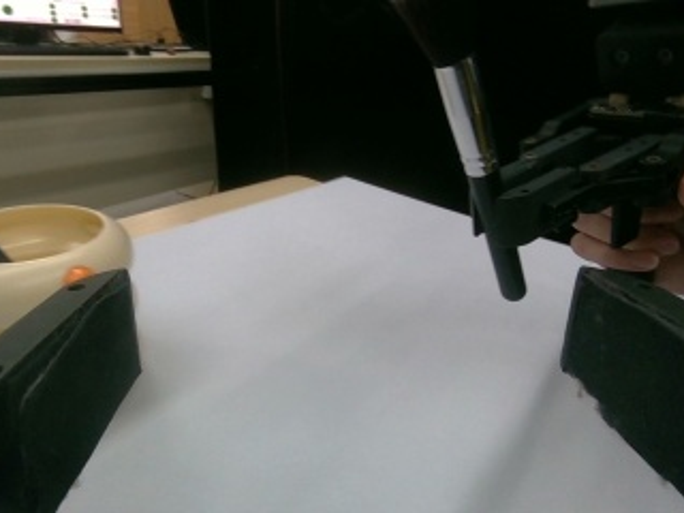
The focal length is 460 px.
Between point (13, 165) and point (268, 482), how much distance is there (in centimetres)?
144.4

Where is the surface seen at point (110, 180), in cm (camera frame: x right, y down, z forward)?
(-80.9, -26.5, 154.1)

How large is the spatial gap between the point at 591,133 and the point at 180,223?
0.437m

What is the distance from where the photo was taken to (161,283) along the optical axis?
1.249 ft

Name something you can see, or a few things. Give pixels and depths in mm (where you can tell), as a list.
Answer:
- cup (18,261)
- makeup brush (477,161): 176 mm

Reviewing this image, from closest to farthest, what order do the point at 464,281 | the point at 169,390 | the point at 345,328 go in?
the point at 169,390
the point at 345,328
the point at 464,281

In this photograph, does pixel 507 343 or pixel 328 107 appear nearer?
pixel 507 343

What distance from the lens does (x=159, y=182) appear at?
5.633 ft

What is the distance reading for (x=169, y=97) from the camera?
1638 millimetres

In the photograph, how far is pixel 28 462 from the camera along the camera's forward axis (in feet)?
0.172

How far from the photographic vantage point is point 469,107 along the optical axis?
16.4 centimetres

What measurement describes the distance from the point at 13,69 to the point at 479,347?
57.22 inches

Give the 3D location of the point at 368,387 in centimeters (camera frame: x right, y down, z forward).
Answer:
(1.6, 8.4, 29.7)

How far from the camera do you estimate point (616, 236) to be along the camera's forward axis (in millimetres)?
224

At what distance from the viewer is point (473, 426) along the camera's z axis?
279 mm

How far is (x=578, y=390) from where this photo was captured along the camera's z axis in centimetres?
32.2

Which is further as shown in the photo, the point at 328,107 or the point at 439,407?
the point at 328,107

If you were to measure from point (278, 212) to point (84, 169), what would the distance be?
3.974 feet
